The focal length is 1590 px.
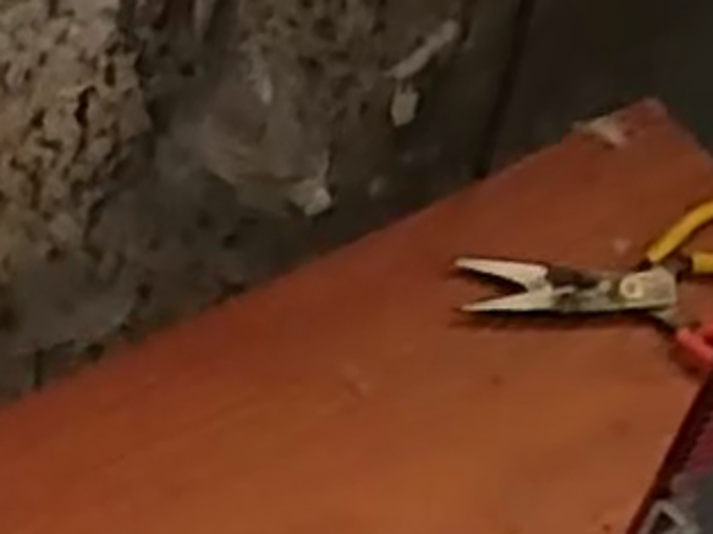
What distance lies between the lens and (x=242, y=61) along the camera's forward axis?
74.5cm

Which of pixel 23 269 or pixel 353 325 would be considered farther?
pixel 23 269

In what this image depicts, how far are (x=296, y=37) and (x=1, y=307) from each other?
0.205 m

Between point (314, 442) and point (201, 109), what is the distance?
0.179 metres

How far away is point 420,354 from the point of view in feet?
2.352

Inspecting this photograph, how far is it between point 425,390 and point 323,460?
0.061 meters

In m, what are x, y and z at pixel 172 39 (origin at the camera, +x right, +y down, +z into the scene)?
(-0.086, -0.107, 0.739)

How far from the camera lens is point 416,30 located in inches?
34.57

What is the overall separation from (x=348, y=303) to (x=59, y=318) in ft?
0.656

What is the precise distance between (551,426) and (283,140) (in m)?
0.187

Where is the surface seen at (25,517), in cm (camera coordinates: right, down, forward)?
(-13.5, 10.2, 63.8)

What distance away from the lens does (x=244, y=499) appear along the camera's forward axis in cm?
65.6

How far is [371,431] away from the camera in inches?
27.01

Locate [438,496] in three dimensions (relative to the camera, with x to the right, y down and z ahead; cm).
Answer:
(3.4, 9.7, 67.2)

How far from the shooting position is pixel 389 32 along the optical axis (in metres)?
0.861

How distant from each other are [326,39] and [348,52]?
0.027 metres

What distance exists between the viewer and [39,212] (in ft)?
2.530

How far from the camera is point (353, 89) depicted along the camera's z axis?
2.885 ft

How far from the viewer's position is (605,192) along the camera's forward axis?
0.796 m
